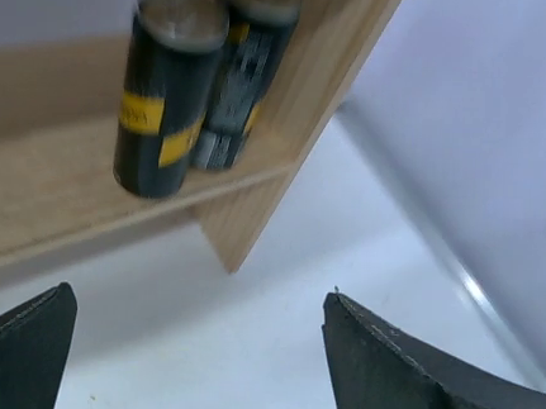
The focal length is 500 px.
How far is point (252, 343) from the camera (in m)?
0.58
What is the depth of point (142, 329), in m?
0.55
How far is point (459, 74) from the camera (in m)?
0.71
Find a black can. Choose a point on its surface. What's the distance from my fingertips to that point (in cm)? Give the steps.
Where the fingertips would meet: at (197, 301), depth ~ 14.9 cm
Black can: at (177, 27), depth ~ 27.1 cm
Ahead = object depth - fingertip depth = 27.1 - 14.9 = 12.2 cm
Right of the fingertips ~ -1.6 cm
Down from the fingertips ~ -13.6 cm
Total distance = sqrt(ahead**2 + right**2 + down**2) = sqrt(12.2**2 + (-1.6)**2 + (-13.6)**2) = 18.3 cm
